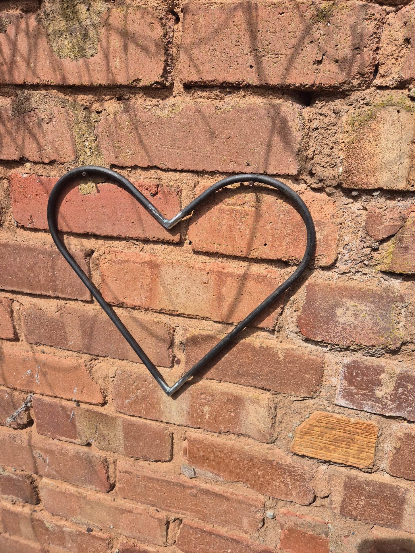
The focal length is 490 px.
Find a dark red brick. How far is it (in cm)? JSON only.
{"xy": [351, 315], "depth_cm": 54.9}
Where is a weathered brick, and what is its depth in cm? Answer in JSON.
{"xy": [203, 135], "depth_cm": 54.3}
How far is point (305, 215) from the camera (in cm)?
52.9
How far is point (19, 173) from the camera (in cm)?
62.7
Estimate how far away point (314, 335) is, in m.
0.571
